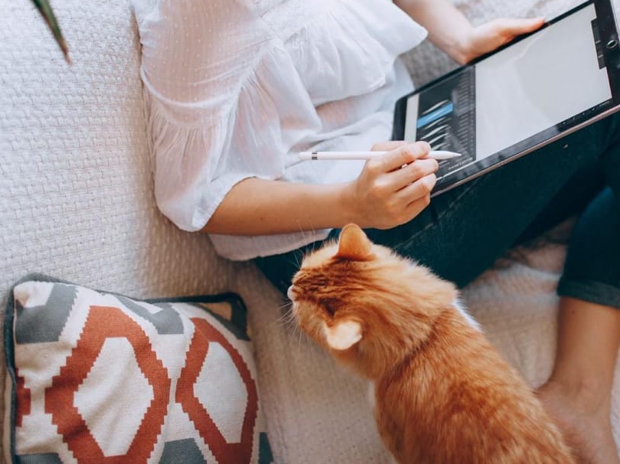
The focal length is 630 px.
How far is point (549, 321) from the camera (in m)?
0.827
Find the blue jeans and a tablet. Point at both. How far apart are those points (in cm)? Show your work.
Blue jeans: pixel (561, 184), depth ≈ 74.3 cm
Tablet: pixel (519, 94), depth ≈ 71.0 cm
Gap in the image plane ≈ 11.4 cm
Depth gap = 74.3 - 71.0 = 3.3 cm
Distance = sqrt(gap in the image plane^2 + depth gap^2) = sqrt(11.4^2 + 3.3^2) = 11.9 cm
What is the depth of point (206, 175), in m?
0.654
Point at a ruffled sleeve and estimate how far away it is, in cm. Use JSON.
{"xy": [214, 96], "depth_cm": 64.6}
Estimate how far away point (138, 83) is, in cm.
69.1
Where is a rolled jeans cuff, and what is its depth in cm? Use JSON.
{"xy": [598, 294], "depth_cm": 78.3}
